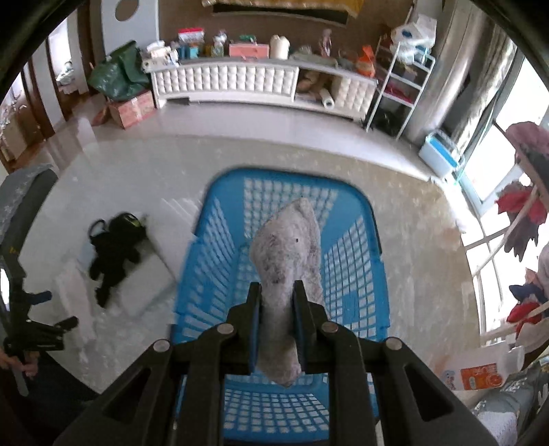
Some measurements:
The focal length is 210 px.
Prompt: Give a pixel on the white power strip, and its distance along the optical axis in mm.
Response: can't see any white power strip

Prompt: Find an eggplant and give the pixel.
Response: no eggplant visible

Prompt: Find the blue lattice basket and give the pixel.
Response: x=212, y=240

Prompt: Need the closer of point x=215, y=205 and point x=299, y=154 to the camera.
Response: point x=215, y=205

